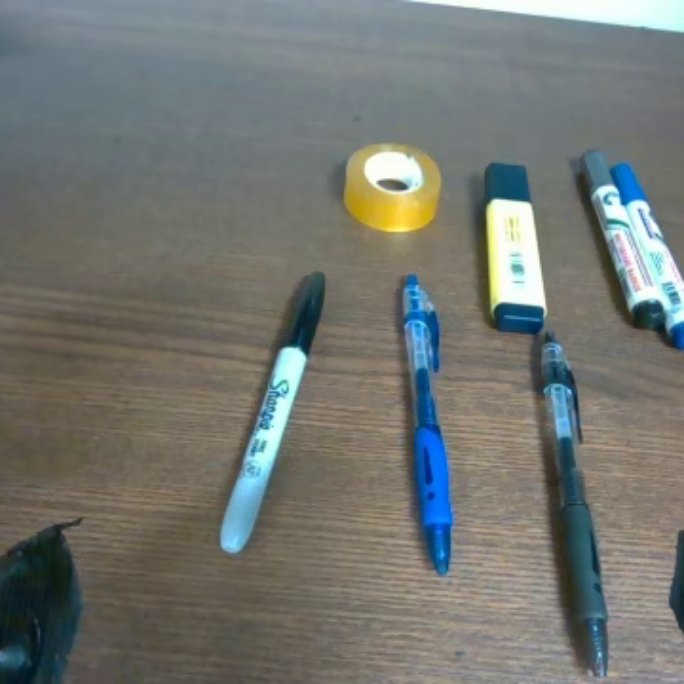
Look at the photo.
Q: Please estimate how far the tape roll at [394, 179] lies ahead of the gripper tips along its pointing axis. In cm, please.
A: I'd say 28.8 cm.
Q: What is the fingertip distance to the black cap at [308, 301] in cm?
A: 19.9 cm away.
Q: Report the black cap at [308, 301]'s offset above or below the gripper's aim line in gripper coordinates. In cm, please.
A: Move the gripper 3.0 cm down.
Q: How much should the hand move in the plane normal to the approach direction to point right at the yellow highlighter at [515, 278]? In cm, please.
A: Shift 6.3 cm right and 2.6 cm down.
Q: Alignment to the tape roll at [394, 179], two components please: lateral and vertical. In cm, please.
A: Move 0.5 cm right and 0.8 cm up.
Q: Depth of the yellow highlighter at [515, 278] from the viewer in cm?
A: 29.9 cm.
